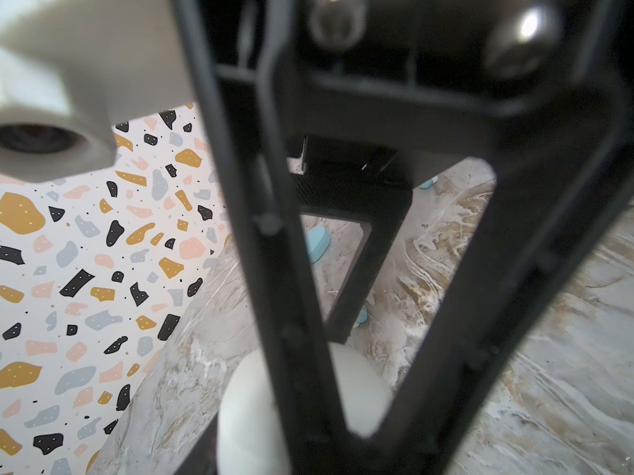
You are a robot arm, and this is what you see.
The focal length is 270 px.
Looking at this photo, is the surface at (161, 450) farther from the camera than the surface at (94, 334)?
nope
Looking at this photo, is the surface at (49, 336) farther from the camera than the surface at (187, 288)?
nope
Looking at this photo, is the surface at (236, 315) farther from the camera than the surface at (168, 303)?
nope
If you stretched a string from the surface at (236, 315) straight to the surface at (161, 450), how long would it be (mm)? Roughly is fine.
approximately 203 millimeters
